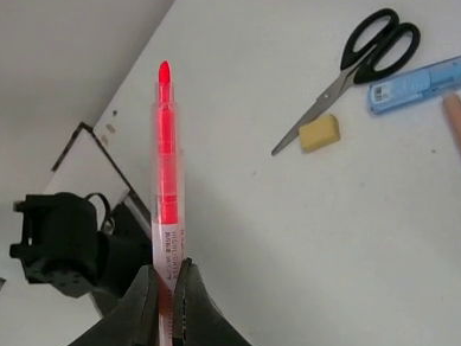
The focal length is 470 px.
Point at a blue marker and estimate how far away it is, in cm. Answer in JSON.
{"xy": [407, 89], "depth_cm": 35.1}
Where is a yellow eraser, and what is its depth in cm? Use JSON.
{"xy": [318, 134], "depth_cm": 40.0}
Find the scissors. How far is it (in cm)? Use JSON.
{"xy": [359, 63], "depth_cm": 39.9}
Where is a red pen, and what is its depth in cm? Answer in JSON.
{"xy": [167, 207], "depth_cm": 13.1}
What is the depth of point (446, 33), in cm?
35.5
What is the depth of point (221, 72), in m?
0.532
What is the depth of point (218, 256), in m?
0.454
